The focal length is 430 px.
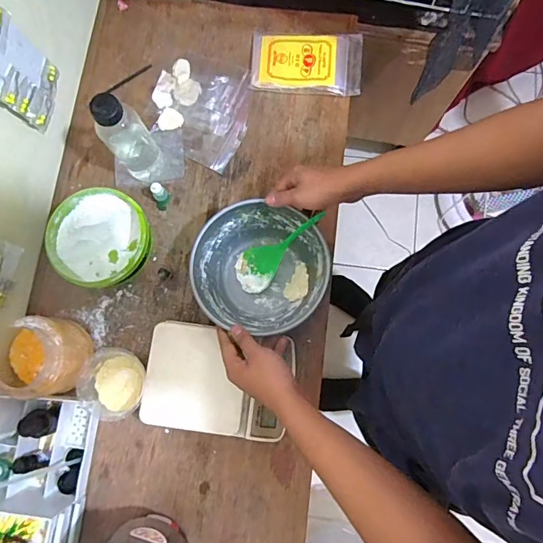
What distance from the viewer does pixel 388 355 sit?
0.461 metres

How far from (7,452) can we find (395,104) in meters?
1.115

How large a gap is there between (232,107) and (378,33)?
38.0 cm

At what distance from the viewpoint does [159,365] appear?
631 mm

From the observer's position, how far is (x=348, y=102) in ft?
2.476

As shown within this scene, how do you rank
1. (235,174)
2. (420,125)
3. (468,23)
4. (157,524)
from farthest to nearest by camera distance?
(420,125) → (468,23) → (235,174) → (157,524)

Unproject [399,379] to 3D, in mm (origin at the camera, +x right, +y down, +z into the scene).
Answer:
(129, 109, 437)

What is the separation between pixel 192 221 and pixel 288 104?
271 mm

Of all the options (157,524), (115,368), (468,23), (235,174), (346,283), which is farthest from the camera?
(346,283)

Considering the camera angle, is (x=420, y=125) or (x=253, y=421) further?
(x=420, y=125)

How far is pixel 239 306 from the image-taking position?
693mm

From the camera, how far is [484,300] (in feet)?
1.097

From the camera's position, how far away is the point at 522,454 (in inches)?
10.19

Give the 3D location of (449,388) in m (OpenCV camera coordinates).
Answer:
(0.145, 0.095, 0.353)

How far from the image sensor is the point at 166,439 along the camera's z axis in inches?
25.98

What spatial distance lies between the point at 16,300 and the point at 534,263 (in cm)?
64.6

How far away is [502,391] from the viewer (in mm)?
301

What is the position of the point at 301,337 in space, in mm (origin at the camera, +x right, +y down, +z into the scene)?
(47, 105, 686)

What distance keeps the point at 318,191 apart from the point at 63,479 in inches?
22.29

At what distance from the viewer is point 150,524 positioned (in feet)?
1.870

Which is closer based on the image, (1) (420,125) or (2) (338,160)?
(2) (338,160)

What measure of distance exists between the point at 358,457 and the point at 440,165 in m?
0.321

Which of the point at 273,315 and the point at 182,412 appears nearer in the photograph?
the point at 182,412
